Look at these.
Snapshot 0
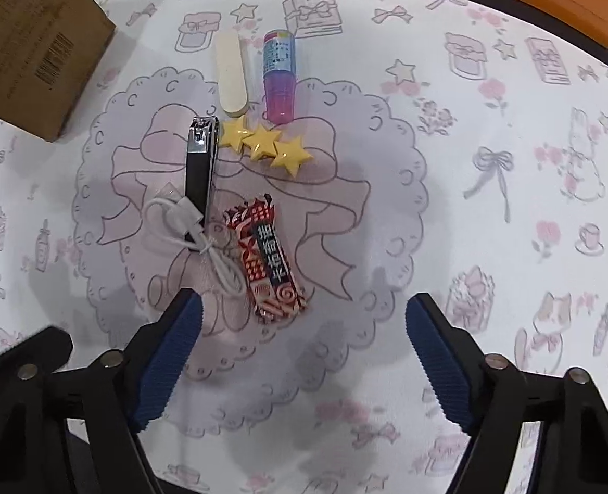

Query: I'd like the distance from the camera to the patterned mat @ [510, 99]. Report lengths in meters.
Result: 0.164 m
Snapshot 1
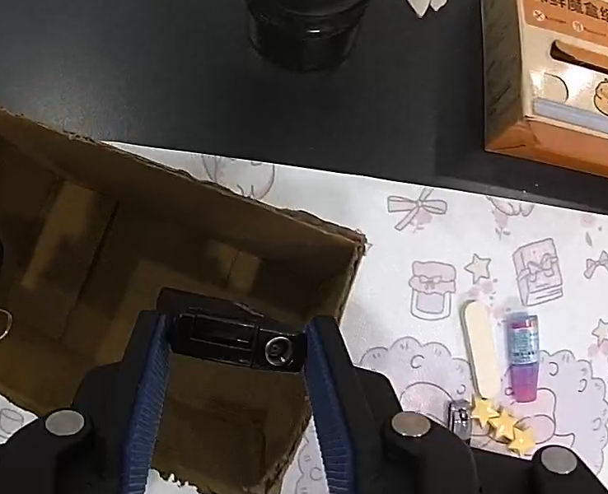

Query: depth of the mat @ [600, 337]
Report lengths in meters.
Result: 0.322 m
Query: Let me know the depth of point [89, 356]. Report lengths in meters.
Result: 0.285 m
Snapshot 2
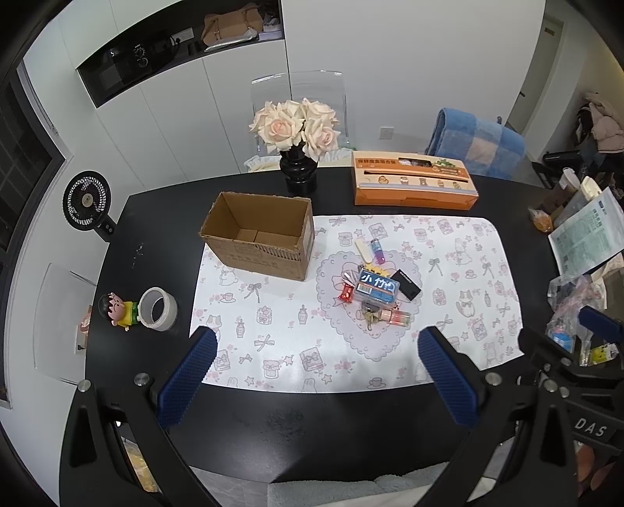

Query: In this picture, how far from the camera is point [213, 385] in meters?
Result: 0.407 m
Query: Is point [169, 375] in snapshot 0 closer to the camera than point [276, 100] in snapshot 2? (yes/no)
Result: yes
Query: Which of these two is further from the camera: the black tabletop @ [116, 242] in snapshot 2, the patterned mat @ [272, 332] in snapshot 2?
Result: the black tabletop
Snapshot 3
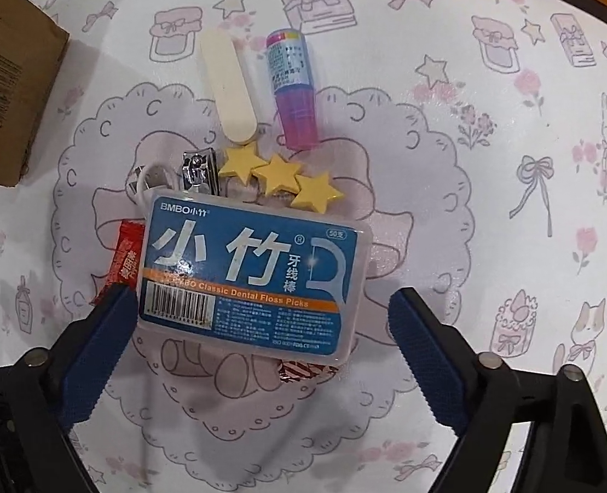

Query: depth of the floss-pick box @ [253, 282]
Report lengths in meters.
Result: 0.115 m
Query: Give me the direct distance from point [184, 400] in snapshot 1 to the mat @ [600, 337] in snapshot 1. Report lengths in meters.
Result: 0.291 m
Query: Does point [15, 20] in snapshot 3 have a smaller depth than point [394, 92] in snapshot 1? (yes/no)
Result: yes
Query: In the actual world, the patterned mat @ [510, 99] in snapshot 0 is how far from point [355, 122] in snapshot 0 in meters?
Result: 0.112 m
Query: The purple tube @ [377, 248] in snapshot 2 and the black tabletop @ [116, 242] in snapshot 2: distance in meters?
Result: 0.798 m
